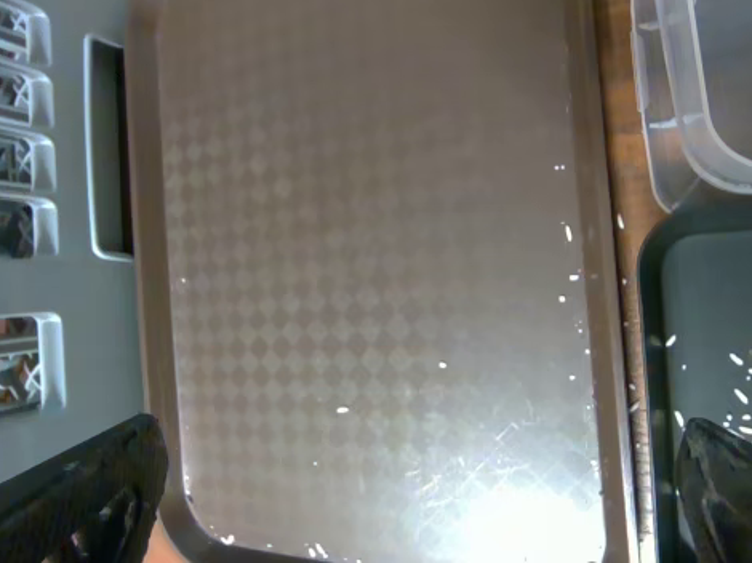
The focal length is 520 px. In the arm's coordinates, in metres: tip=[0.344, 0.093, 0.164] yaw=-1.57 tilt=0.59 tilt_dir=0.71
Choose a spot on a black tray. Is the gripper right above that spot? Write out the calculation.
Black tray: at (727, 280)
Going straight down, the gripper lands at: (557, 350)
Error right in the picture ≈ 0.071 m
Error up in the picture ≈ 0.035 m
Picture right, in the arm's axes = (cos(yaw), sin(yaw)) = (cos(-1.57), sin(-1.57)) = (0.001, -1.000)
Picture up, in the arm's axes = (-sin(yaw), cos(yaw)) = (1.000, 0.001)
Move = error right * picture right + error up * picture up = 0.071 * (0.001, -1.000) + 0.035 * (1.000, 0.001) = (0.035, -0.071) m
Target = tip + move = (0.344, 0.093) + (0.035, -0.071) = (0.379, 0.022) m
Distance to move = sqrt(0.035^2 + (-0.071)^2) = 0.079 m
Lined up (within 0.02 m)? 0.079 >= 0.02, so no
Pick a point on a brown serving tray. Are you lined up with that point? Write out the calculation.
Brown serving tray: at (372, 202)
Going straight down, the gripper lands at: (557, 350)
Error right in the picture ≈ -0.102 m
Error up in the picture ≈ 0.077 m
Picture right, in the arm's axes = (cos(yaw), sin(yaw)) = (cos(-1.57), sin(-1.57)) = (0.001, -1.000)
Picture up, in the arm's axes = (-sin(yaw), cos(yaw)) = (1.000, 0.001)
Move = error right * picture right + error up * picture up = -0.102 * (0.001, -1.000) + 0.077 * (1.000, 0.001) = (0.077, 0.102) m
Target = tip + move = (0.344, 0.093) + (0.077, 0.102) = (0.421, 0.195) m
Distance to move = sqrt(0.077^2 + 0.102^2) = 0.128 m
Lined up (within 0.02 m)? 0.128 >= 0.02, so no
